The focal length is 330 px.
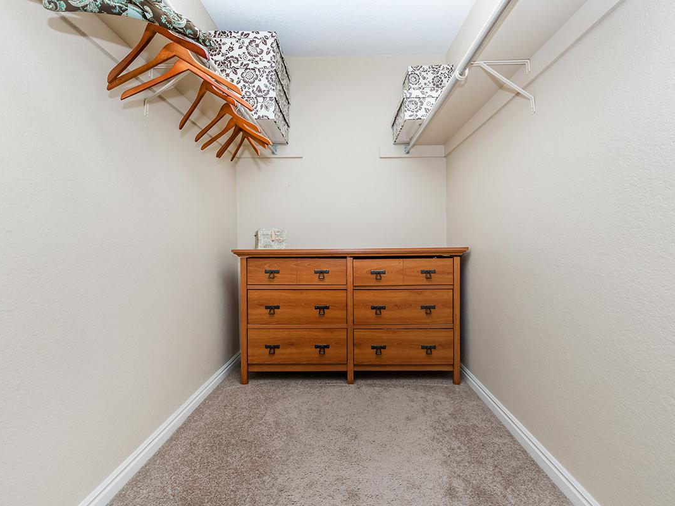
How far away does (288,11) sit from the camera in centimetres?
201

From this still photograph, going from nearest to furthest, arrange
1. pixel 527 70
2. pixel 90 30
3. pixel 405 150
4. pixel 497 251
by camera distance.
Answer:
pixel 90 30 < pixel 527 70 < pixel 497 251 < pixel 405 150

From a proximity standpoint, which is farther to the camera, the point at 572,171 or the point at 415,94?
the point at 415,94

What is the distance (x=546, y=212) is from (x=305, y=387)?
1672 millimetres

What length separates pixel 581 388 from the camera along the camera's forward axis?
3.58 ft

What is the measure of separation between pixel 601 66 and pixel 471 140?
1051 mm

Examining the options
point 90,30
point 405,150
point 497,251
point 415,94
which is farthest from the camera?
point 405,150

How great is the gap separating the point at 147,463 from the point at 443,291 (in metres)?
1.77

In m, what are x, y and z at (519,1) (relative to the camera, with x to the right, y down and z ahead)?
(0.62, -0.86, 1.11)

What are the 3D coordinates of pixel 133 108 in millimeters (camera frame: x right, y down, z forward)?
(-819, -582, 1344)

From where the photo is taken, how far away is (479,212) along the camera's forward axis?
1.97 m

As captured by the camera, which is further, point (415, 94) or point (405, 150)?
point (405, 150)

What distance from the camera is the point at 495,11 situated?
1.02 meters

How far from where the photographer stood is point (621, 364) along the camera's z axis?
0.93 m

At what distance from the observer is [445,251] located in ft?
6.80

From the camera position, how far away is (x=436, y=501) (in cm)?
114

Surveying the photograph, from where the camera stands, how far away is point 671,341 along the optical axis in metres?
0.79

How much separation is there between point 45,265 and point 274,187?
1.78m

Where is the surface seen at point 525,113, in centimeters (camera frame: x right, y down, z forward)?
(84, -62, 144)

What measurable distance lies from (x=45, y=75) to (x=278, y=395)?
1.78 m

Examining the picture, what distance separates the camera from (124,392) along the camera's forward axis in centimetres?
127

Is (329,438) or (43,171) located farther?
(329,438)

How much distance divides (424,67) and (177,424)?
2475 millimetres
